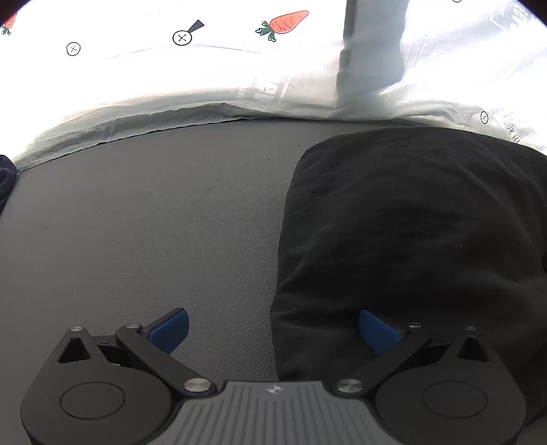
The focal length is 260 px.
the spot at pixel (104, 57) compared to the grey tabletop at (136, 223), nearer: the grey tabletop at (136, 223)
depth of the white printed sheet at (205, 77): 0.338 m
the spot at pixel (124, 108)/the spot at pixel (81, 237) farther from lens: the spot at pixel (124, 108)
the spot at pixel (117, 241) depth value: 0.218 m
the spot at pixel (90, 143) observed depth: 0.352 m
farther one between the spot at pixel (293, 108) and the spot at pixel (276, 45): the spot at pixel (293, 108)
